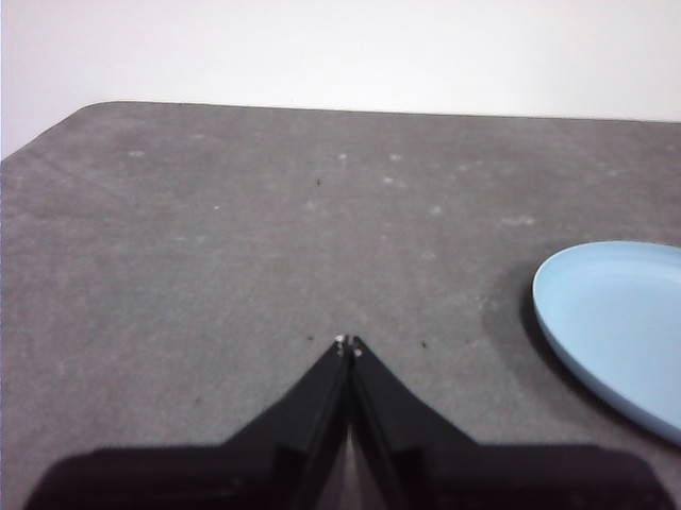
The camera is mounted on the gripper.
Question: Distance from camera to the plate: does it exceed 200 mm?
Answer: yes

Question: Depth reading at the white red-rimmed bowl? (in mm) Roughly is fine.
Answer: no white red-rimmed bowl in this image

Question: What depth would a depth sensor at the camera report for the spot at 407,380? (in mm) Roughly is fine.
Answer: 281

